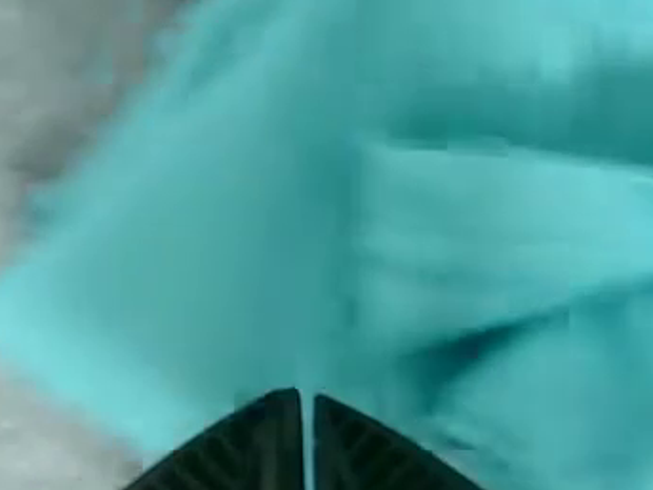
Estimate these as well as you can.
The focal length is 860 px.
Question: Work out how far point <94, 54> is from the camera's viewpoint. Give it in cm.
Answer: around 14.8cm

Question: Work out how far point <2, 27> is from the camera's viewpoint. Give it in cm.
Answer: around 14.8cm

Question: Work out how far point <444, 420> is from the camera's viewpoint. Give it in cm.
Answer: around 14.7cm

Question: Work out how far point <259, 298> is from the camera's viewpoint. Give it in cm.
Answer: around 14.8cm

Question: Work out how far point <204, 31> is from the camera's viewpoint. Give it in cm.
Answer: around 14.3cm

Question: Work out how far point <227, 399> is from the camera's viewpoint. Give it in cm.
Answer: around 15.1cm

